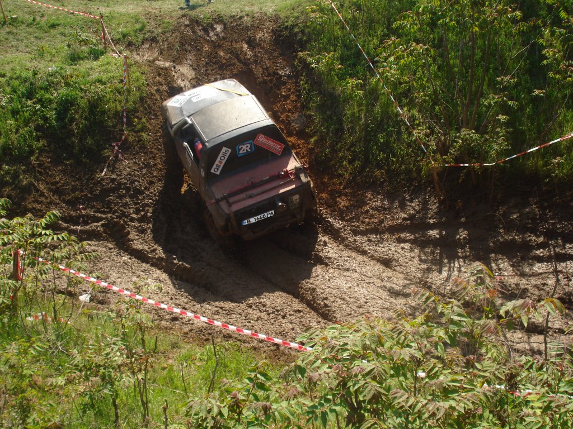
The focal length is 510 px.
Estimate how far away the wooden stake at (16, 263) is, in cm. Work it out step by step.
Edges: (18, 249), (16, 281)
Physical size ≈ 37.9 cm
Apparent size = √((18 − 16)² + (281 − 249)²) = 32 px
Distance = focal length × physical size / apparent size = 510 × 37.9 / 32 = 604.0 cm
